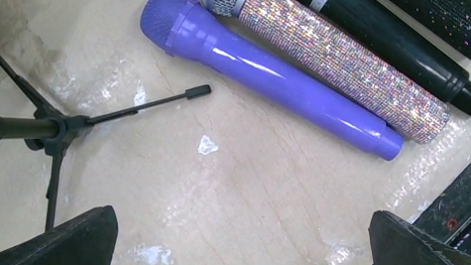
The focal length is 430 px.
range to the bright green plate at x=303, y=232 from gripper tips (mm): Not in view
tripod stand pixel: x=54, y=129
